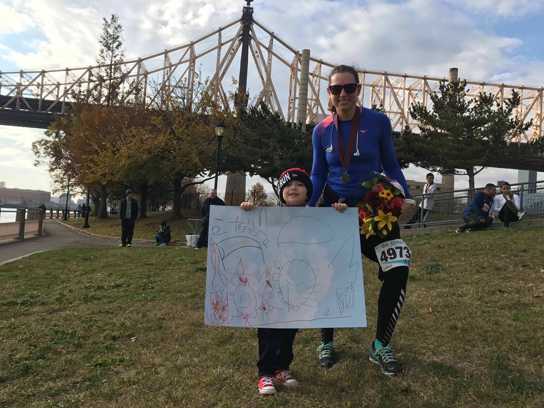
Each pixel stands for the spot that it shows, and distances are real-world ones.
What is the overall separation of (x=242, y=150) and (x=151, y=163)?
18.4 feet

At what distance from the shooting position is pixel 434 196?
11617 millimetres

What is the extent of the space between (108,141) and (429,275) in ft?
74.5

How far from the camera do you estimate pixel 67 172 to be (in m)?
31.2

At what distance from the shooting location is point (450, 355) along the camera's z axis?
2.68 metres

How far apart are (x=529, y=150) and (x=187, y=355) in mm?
30683

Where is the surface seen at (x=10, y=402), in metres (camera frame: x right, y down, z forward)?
(-1.50, 1.14, 2.25)

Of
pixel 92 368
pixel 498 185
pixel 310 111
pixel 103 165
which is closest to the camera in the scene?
pixel 92 368

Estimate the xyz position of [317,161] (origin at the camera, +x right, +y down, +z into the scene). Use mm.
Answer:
(317, -297, 2730)

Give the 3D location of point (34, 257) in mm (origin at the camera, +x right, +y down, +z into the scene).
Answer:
(-5219, 1165, 8570)

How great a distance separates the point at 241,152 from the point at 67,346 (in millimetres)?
18670

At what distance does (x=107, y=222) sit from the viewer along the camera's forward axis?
2903 cm

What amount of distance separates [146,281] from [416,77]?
81920mm

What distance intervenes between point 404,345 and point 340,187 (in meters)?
1.29

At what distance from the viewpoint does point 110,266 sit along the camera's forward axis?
24.1 feet

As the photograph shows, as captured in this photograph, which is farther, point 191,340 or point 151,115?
point 151,115

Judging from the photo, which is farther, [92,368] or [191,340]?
[191,340]

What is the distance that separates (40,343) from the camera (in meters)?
3.19

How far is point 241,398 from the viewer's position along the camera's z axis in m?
2.19

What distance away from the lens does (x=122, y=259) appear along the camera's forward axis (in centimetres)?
817

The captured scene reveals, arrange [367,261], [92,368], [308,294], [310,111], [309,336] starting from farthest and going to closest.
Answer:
[310,111] → [367,261] → [309,336] → [92,368] → [308,294]

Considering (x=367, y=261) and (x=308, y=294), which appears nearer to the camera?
(x=308, y=294)

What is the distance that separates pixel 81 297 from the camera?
4.88m
